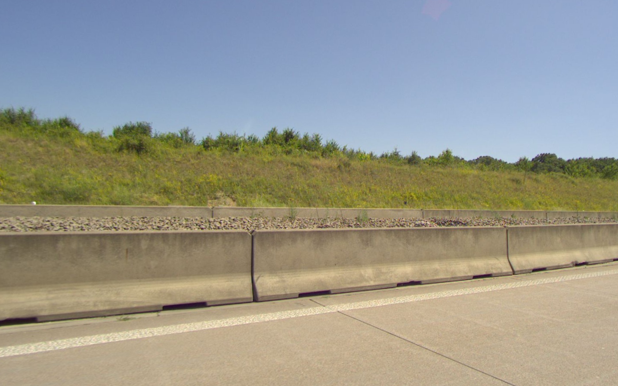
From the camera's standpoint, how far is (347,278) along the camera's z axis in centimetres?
716

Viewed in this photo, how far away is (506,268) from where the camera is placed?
9197 mm

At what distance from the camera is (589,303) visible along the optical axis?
6.33 m

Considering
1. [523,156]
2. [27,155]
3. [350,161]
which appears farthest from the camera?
[523,156]

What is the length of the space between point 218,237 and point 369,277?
2.75 m

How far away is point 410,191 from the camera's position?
40.6 m

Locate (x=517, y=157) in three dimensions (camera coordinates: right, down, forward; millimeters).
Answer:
(27744, -4615, 55954)

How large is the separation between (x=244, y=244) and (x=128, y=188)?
24.3 m

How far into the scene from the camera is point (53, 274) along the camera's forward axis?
207 inches

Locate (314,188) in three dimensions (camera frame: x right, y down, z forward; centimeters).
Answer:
(51, -34, 3625)

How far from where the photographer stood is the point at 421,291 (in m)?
6.98

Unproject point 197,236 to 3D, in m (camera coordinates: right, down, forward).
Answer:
(-1.60, 0.60, 6.09)

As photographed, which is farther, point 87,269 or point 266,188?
point 266,188

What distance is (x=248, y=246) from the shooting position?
21.1ft

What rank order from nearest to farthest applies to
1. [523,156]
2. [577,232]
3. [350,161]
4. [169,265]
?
1. [169,265]
2. [577,232]
3. [350,161]
4. [523,156]

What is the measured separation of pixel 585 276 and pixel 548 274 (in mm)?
677

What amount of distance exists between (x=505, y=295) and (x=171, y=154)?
3015 cm

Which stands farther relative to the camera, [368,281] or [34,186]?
[34,186]

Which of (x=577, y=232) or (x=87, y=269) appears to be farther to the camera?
(x=577, y=232)

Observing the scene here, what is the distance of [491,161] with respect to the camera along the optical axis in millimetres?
62245

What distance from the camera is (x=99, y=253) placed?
18.1 ft

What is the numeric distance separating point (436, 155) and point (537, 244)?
4407 centimetres

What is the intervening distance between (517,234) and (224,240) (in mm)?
6930
